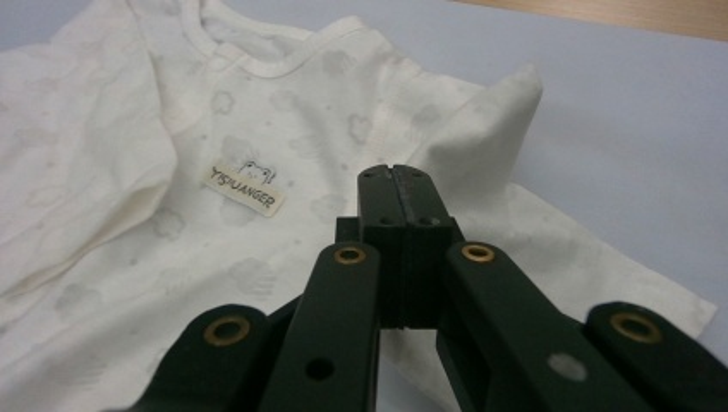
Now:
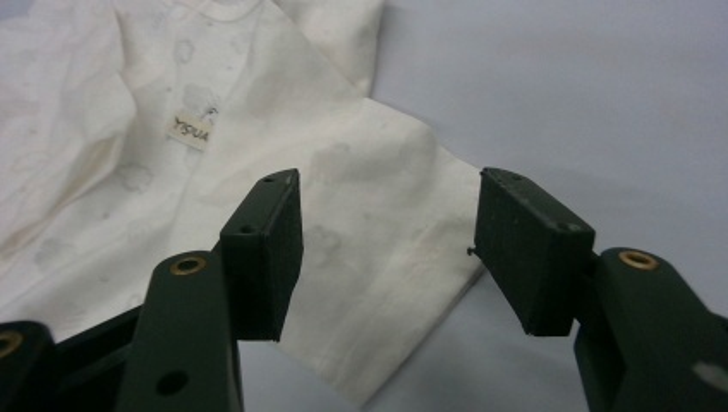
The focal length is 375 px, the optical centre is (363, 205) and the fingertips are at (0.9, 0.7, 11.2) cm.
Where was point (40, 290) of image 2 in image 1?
[64, 340]
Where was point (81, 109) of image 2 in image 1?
[114, 148]
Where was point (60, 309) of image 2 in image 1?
[82, 362]
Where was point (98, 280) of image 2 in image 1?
[128, 333]
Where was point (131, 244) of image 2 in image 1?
[168, 296]
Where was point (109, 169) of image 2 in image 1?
[147, 215]
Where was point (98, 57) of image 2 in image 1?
[131, 97]
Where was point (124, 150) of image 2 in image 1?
[165, 197]
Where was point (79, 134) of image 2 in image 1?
[108, 173]
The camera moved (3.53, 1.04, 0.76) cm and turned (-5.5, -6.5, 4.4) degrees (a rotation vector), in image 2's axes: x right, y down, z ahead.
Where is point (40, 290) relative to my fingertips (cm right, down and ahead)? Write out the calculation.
Same point in image 1: (64, 340)
Lens distortion: small
With the camera's turn undone = (64, 340) rotated by (5.5, 6.5, -4.4) degrees = (144, 311)
Parallax in x = 144 - 40 = 104 px
Pixels from centre = 144 - 363 = -219 px
Depth = (focal length * move right - pixels from centre * move ahead) / parallax = (375 * 3.53 - (-219) * 0.76) / 104 = (1323.75 - (-166.44)) / 104 = 1490.19 / 104 = 14.3 cm
Right of the camera: about -12.5 cm
Down from the camera: about 3.3 cm
From the fingertips = (right, down, depth) - fingertips = (-12.5, 3.3, 14.3) - (0.9, 0.7, 11.2) = (-13.4, 2.6, 3.1) cm
Between the fingers? no
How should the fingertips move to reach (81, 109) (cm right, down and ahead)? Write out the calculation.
Same point in image 1: (114, 148)
Lens distortion: small
With the camera's turn undone = (114, 148) rotated by (5.5, 6.5, -4.4) degrees = (163, 132)
Parallax in x = 163 - 81 = 82 px
Pixels from centre = 163 - 363 = -200 px
Depth = (focal length * move right - pixels from centre * move ahead) / parallax = (375 * 3.53 - (-200) * 0.76) / 82 = (1323.75 - (-152)) / 82 = 1475.75 / 82 = 18.0 cm
Right of the camera: about -13.7 cm
Down from the camera: about -4.7 cm
From the fingertips = (right, down, depth) - fingertips = (-13.7, -4.7, 18.0) - (0.9, 0.7, 11.2) = (-14.6, -5.4, 6.8) cm
Between the fingers? no
